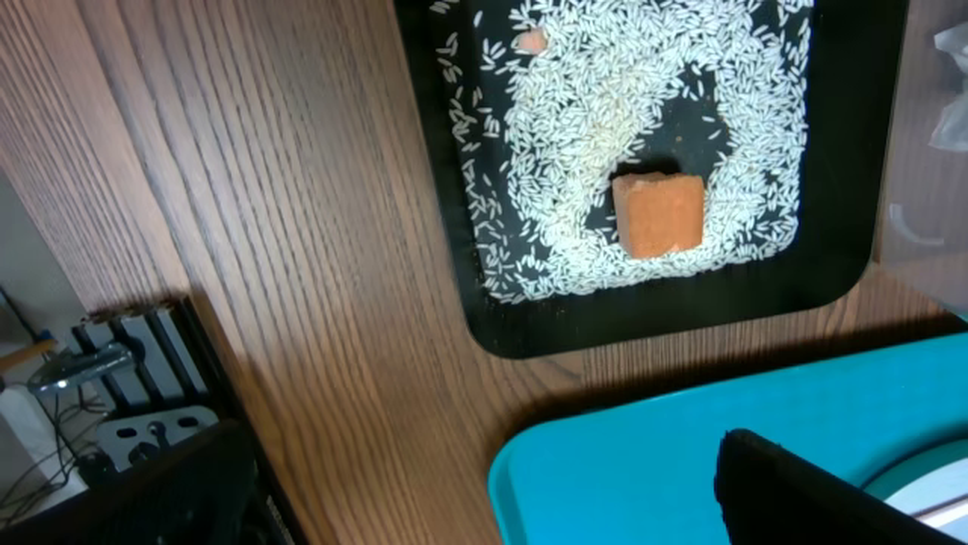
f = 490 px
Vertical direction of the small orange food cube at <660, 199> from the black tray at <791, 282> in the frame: up
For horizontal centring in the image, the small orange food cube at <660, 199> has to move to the left.
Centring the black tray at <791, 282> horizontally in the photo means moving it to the left.
